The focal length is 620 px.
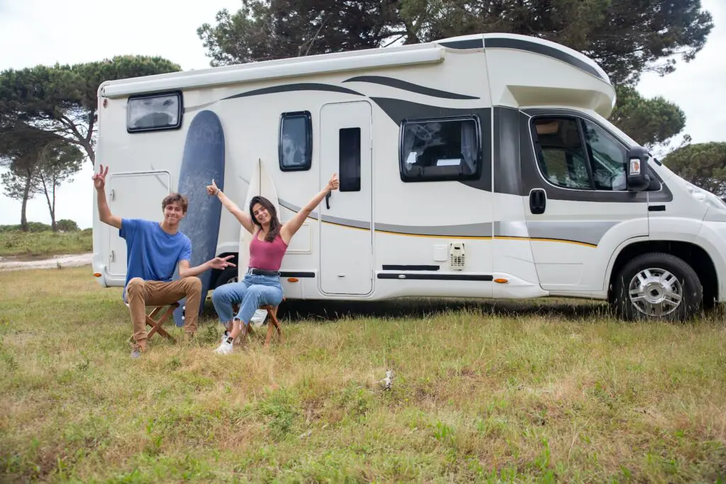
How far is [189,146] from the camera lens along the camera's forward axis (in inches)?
277

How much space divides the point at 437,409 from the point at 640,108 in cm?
1710

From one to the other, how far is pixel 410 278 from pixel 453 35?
7.36 m

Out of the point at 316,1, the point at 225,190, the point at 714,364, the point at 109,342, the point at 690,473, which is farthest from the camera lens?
the point at 316,1

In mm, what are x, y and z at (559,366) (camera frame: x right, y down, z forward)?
(1424, 903, 4516)

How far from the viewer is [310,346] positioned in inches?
208

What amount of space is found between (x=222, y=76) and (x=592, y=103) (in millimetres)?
4020

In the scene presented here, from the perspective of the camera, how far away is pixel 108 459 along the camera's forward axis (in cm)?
317

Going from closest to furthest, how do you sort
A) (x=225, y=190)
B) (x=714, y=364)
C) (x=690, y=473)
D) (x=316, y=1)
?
(x=690, y=473), (x=714, y=364), (x=225, y=190), (x=316, y=1)

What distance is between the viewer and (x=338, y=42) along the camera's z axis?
14.9m

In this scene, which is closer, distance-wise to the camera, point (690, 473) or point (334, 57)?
point (690, 473)

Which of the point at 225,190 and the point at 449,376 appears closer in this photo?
the point at 449,376

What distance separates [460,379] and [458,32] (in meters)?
9.25

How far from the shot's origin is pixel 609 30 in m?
13.2

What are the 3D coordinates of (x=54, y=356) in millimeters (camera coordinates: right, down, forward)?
(-2550, 951, 5164)

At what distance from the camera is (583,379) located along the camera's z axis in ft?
13.7

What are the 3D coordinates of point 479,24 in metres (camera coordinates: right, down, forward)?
(2.23, -4.16, 11.92)

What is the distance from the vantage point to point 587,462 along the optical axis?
303cm

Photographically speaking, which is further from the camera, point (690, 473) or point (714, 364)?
point (714, 364)

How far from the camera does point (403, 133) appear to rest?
640 centimetres

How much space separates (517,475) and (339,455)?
873 millimetres

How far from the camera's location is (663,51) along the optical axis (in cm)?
1395

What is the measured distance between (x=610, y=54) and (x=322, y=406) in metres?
12.6
